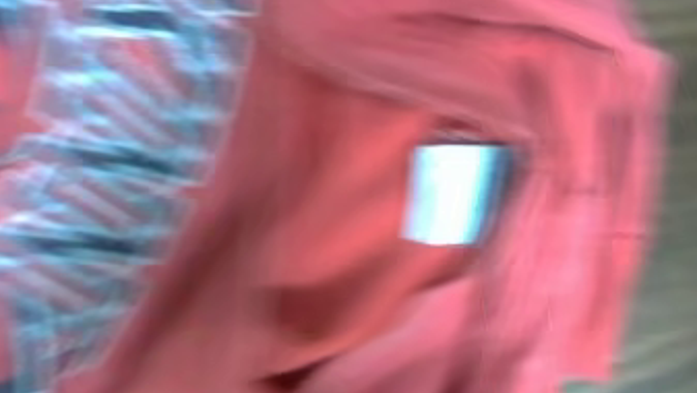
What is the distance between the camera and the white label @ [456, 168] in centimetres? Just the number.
19.6

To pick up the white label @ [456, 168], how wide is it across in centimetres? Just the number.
2.5

